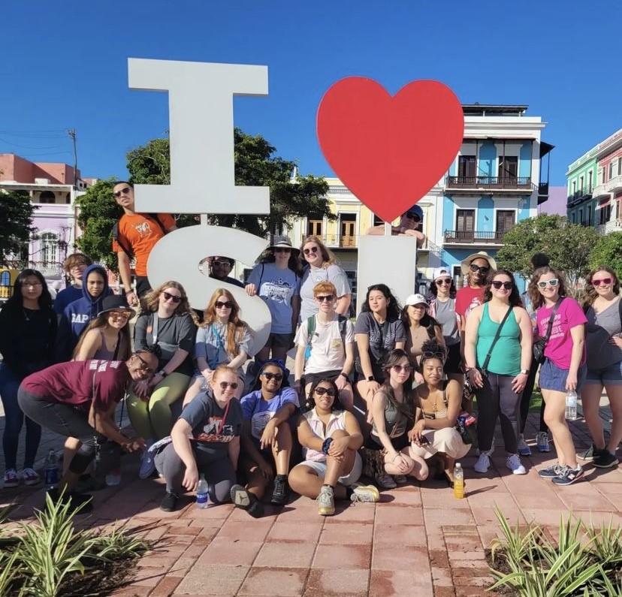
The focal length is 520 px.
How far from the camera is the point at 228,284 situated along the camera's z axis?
5035mm

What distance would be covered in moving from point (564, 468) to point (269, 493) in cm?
225

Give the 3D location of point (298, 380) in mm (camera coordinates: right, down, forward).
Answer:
(-103, 681, 4340)

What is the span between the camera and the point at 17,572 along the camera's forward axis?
103 inches

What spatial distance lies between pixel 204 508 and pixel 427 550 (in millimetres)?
1508

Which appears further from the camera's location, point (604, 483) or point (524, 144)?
point (524, 144)

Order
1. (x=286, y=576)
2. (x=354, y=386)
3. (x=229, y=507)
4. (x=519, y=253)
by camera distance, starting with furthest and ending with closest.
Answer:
(x=519, y=253)
(x=354, y=386)
(x=229, y=507)
(x=286, y=576)

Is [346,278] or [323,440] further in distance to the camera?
[346,278]

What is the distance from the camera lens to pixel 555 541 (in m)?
2.99

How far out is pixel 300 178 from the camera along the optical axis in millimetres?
22938

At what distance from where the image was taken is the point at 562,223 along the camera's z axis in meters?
27.1

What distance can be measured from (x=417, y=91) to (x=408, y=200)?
104 centimetres

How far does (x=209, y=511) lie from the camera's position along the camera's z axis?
3.51 meters

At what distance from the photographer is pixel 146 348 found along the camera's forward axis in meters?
4.16

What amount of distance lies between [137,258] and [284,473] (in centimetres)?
270

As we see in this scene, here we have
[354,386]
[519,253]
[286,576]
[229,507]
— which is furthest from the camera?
[519,253]

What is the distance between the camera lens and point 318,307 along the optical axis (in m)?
4.38

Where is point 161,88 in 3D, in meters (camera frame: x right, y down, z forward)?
(-1.42, -2.00, 4.96)

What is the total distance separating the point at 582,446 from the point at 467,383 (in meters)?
1.63

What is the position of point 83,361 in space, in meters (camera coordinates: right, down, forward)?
(-1.58, 0.44, 3.62)

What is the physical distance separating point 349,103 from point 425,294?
1986 mm

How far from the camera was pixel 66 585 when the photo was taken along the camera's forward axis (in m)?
2.57

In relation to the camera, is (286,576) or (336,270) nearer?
(286,576)
